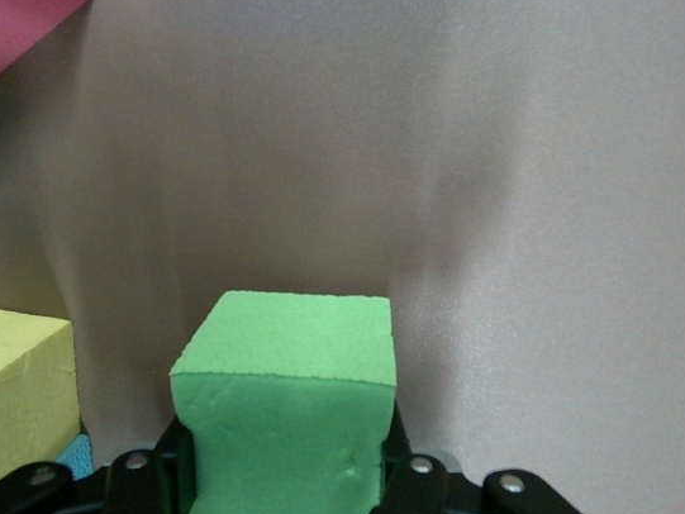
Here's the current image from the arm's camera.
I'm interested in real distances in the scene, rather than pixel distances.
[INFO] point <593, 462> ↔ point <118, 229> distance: 21.4 centimeters
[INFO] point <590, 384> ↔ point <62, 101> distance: 22.9 centimeters
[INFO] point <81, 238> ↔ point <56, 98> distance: 5.6 centimeters
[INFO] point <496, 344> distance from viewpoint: 19.1 centimeters
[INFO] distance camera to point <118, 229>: 19.4 centimeters
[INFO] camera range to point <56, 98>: 18.0 centimeters
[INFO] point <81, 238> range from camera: 19.8 centimeters
